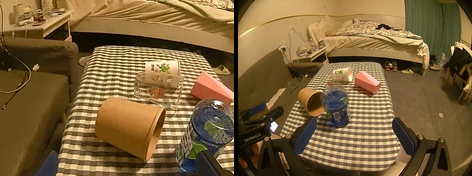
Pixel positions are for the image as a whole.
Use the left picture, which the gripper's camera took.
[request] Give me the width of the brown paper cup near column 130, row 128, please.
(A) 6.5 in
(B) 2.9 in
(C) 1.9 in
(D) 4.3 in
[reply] B
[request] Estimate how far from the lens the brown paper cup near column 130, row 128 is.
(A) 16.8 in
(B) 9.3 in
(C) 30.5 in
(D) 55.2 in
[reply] B
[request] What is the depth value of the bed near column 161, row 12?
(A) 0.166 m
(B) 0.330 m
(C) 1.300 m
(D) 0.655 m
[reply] C
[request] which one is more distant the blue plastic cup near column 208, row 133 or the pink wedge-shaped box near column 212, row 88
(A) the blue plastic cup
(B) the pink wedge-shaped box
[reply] B
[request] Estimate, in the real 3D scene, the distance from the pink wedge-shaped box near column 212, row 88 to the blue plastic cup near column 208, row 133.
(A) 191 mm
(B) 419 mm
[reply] A
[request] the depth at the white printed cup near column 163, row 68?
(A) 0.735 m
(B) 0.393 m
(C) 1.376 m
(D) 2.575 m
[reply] B
